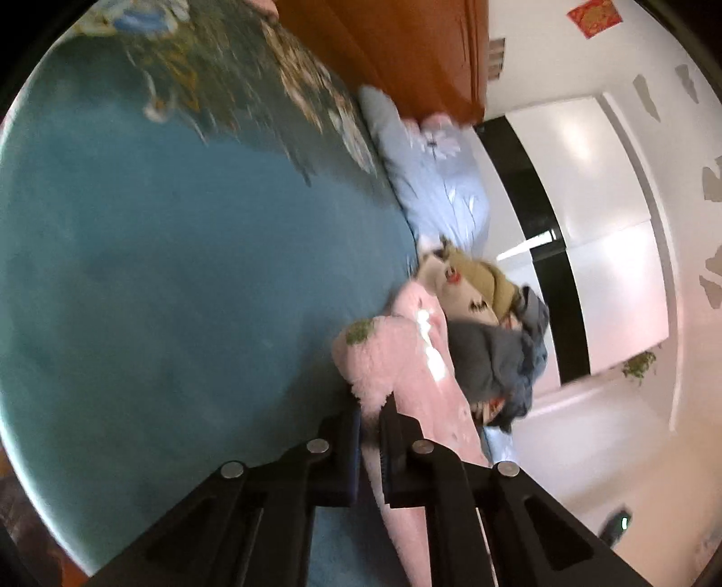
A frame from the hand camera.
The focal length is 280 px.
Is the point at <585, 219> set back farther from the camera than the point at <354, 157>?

yes

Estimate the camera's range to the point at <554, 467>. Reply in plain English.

The camera sees the point at <554, 467> at a depth of 6.8ft.

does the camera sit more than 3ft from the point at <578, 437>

yes

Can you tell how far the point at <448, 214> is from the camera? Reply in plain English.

From the look of it, the point at <448, 214> is 3.0ft from the camera.

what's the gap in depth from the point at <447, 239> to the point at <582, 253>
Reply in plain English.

The camera's distance to the point at <582, 253> is greater than its distance to the point at <447, 239> by 2.6ft.

